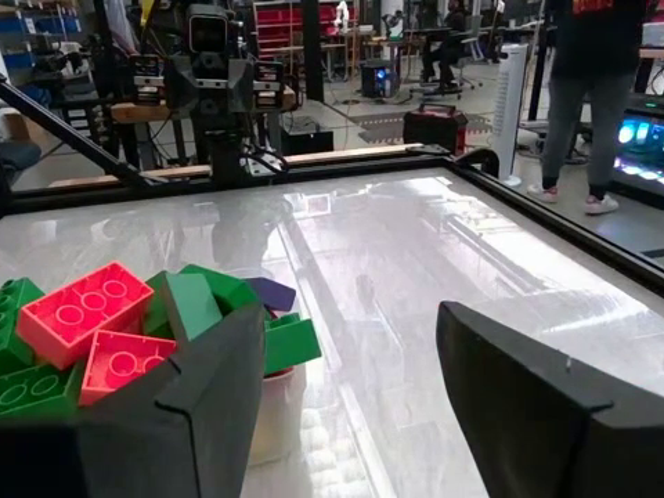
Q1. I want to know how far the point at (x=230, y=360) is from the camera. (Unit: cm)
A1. It's 7.6 cm away.

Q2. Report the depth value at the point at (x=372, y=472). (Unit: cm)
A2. Its depth is about 25.3 cm.

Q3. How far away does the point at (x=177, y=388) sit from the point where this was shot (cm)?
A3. That's 6.4 cm.

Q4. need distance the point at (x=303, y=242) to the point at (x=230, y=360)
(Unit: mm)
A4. 466 mm

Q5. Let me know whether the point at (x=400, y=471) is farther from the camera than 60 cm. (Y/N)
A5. N

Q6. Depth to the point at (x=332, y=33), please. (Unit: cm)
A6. The camera is 438.5 cm from the point at (x=332, y=33).

